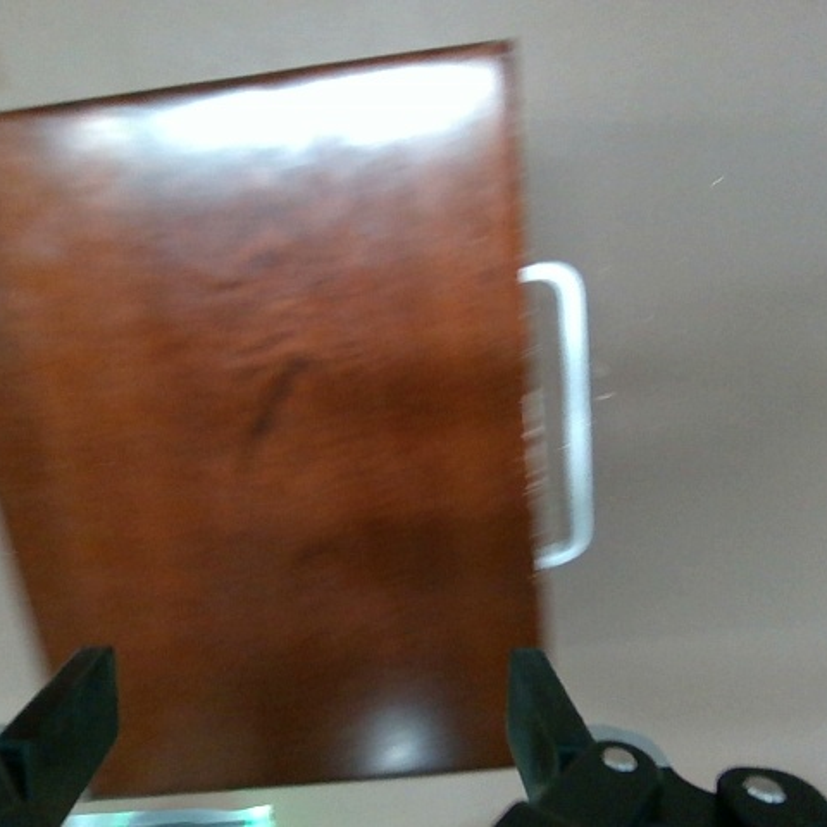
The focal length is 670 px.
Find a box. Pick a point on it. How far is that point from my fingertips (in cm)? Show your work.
Where the fingertips would meet: pixel (313, 673), depth ≈ 16.4 cm
Box: pixel (248, 431), depth ≈ 30.1 cm
Forward = object depth - fingertip depth = 30.1 - 16.4 = 13.7 cm
Right of the fingertips ≈ -3.7 cm
Down from the fingertips ≈ -5.7 cm
Total distance = √(forward² + right² + down²) = √(13.7² + (-3.7)² + (-5.7)²) = 15.3 cm
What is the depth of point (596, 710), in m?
0.580
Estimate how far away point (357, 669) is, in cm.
33.5
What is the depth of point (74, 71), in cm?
45.5
